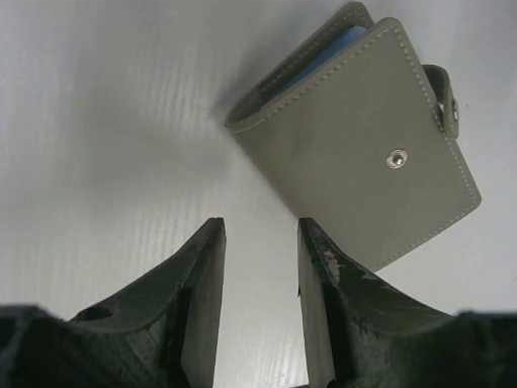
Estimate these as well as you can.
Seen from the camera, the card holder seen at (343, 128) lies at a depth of 17.0cm.
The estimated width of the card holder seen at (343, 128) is 8.6cm.
